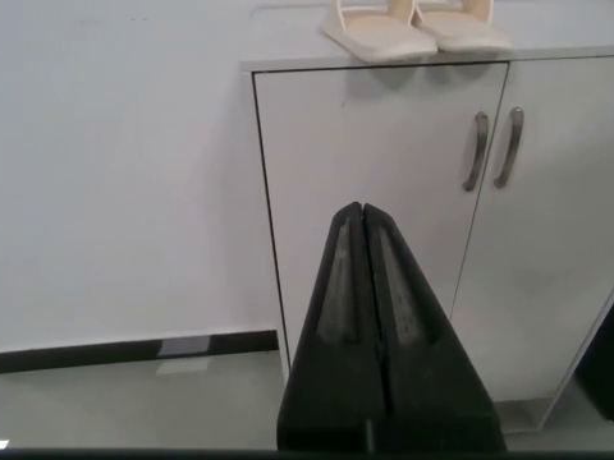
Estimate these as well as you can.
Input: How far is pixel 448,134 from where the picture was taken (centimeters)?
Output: about 31.1 centimeters
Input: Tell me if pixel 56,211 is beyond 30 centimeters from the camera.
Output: yes
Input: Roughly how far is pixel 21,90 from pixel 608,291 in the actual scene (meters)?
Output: about 0.680 meters
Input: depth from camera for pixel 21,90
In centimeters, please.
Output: about 45.7 centimeters
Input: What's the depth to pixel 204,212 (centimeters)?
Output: about 56.2 centimeters
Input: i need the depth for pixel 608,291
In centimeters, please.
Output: about 45.1 centimeters
